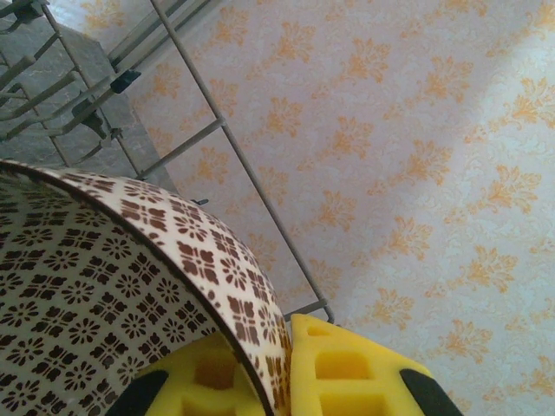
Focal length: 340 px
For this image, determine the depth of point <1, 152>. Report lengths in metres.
0.261

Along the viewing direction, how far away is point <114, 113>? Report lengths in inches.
15.9

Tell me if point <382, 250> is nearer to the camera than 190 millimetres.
no

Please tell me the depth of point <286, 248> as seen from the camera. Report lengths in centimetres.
46.5

